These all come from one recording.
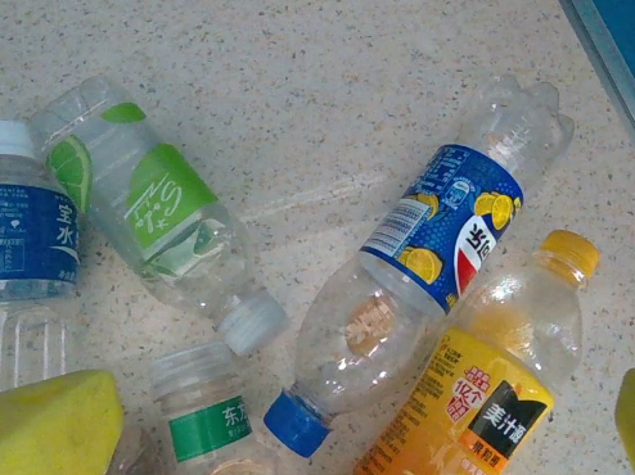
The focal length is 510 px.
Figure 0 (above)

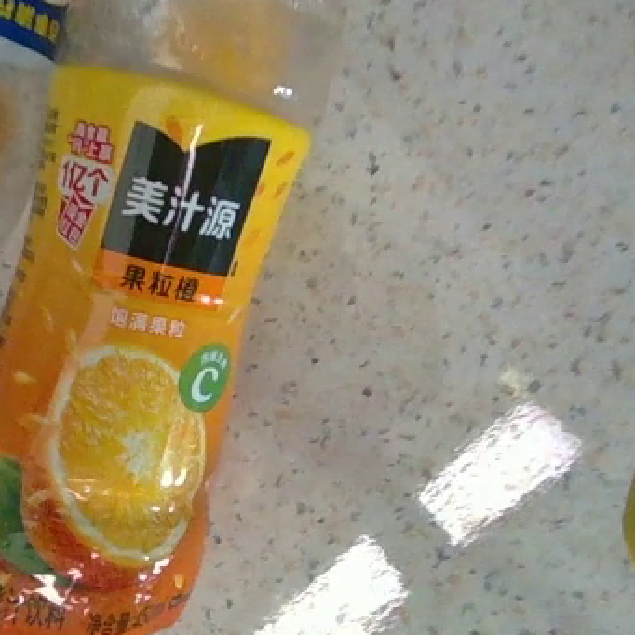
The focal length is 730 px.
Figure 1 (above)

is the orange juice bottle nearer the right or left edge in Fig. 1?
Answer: left
